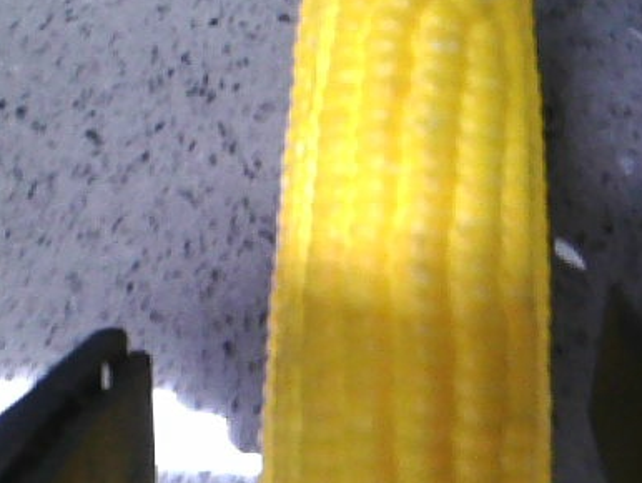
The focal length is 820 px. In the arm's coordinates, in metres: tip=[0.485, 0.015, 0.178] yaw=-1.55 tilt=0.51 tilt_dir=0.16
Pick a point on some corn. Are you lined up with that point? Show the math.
Corn: at (408, 430)
Going straight down, the gripper lands at: (379, 372)
Offset right in the image: about 0.004 m
Offset up in the image: about -0.009 m
Image right, in the arm's axes = (cos(yaw), sin(yaw)) = (cos(-1.55), sin(-1.55)) = (0.021, -1.000)
Image up, in the arm's axes = (-sin(yaw), cos(yaw)) = (1.000, 0.021)
Move = offset right * image right + offset up * image up = 0.004 * (0.021, -1.000) + (-0.009) * (1.000, 0.021) = (-0.009, -0.004) m
Goal = tip + move = (0.485, 0.015) + (-0.009, -0.004) = (0.476, 0.011) m
Distance to move = sqrt((-0.009)^2 + (-0.004)^2) = 0.010 m
Lined up (within 0.02 m)? 0.010 < 0.02, so yes
